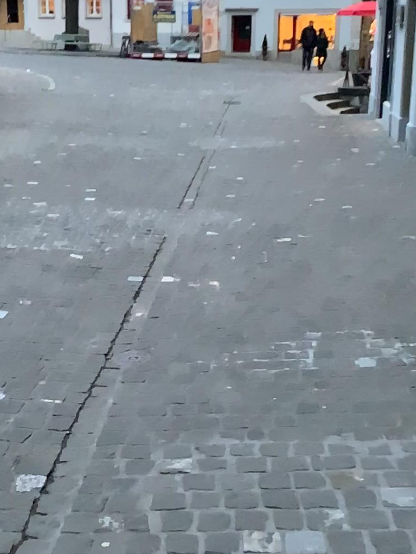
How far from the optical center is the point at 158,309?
13.6 ft

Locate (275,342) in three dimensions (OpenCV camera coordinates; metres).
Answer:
(0.29, 0.28, 3.72)

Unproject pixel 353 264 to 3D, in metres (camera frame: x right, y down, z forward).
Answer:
(0.79, -0.07, 4.74)

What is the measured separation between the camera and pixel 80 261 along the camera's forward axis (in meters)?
4.96

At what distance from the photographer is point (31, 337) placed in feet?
12.4

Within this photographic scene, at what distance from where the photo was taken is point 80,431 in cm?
300

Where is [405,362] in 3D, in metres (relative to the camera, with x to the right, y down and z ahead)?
(0.78, 0.34, 3.46)

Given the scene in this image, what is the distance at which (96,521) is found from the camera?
245 cm

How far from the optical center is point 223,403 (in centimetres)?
318

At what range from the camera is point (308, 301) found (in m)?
4.21

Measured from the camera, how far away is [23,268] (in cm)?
477

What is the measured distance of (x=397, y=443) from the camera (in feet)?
9.28
